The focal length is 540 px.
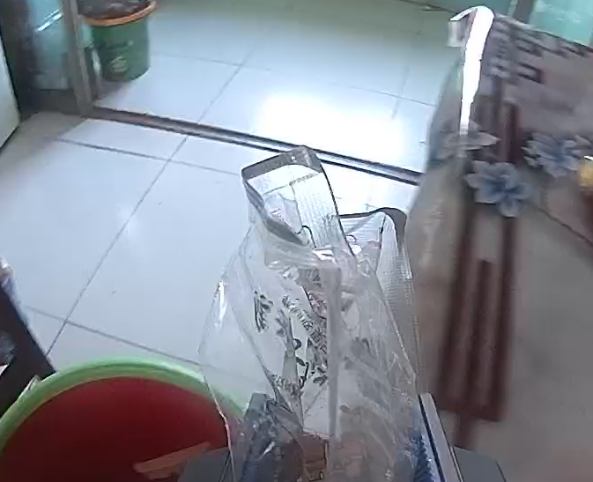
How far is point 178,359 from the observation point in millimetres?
1121

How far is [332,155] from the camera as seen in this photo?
1.603 m

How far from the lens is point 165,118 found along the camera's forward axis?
5.558ft

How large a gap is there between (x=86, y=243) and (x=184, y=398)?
3.474 ft

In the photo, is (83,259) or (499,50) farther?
(83,259)

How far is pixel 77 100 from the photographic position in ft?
5.517

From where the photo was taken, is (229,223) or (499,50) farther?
(229,223)

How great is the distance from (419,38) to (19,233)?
1.767m

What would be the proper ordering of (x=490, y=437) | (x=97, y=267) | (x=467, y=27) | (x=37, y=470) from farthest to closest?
(x=97, y=267)
(x=467, y=27)
(x=37, y=470)
(x=490, y=437)

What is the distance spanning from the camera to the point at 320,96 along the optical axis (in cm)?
182.3

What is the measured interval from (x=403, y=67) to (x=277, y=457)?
2.095m

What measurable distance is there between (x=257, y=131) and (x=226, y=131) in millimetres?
96

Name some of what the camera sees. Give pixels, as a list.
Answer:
- clear printed plastic bag (334, 390)

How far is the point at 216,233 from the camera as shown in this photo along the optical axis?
136.7 centimetres

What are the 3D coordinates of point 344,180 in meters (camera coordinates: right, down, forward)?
(0.137, -0.173, 1.532)

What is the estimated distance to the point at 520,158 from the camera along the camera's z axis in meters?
0.453

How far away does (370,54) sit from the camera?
2.062 meters

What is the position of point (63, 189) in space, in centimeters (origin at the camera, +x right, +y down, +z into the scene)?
(-67.5, -15.7, 146.0)
